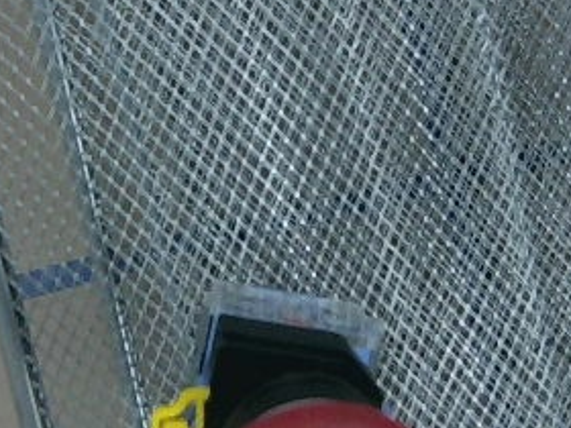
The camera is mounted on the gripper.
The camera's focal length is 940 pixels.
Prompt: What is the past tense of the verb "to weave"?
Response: The past tense of "to weave" is usually "wove".

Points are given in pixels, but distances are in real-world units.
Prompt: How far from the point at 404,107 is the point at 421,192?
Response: approx. 0.026 m

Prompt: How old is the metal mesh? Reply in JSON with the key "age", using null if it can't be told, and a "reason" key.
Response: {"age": null, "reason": "The photo doesn't show how old the mesh is."}

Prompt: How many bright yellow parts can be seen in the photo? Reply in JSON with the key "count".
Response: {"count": 1}

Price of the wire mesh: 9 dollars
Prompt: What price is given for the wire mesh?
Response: 9 dollars

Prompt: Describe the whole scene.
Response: Silvery wire mesh fills most of the view, with layers of it seeming to overlap. A dark gripper with a clear, flat tip reaches in from the bottom edge. On the left, a plain brownish surface shows through the mesh.

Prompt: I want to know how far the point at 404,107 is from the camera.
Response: approx. 0.279 m

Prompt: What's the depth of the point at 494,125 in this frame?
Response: approx. 0.278 m

